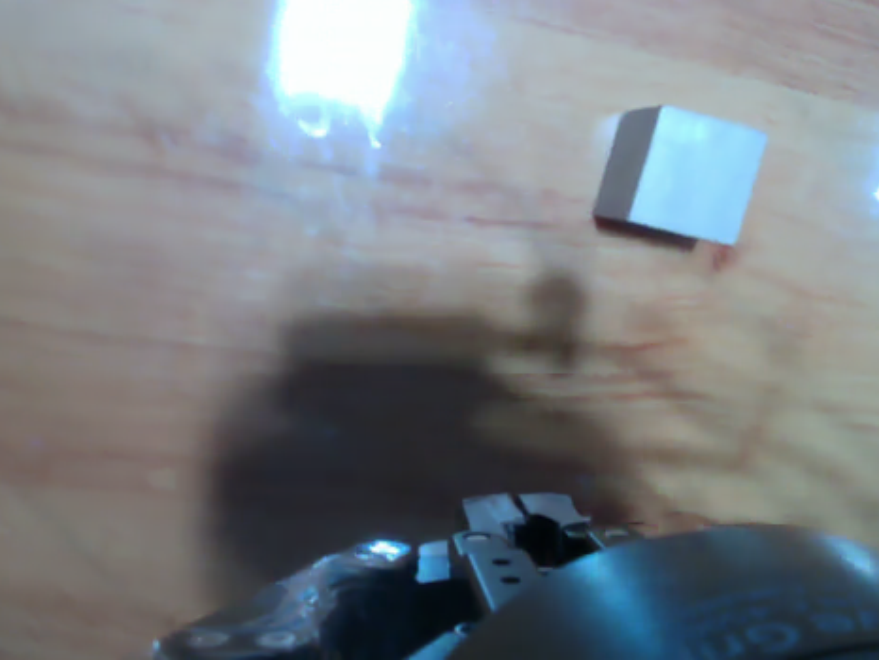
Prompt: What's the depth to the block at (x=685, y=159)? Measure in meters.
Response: 0.363 meters

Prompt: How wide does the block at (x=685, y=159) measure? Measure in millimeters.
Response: 63 millimeters

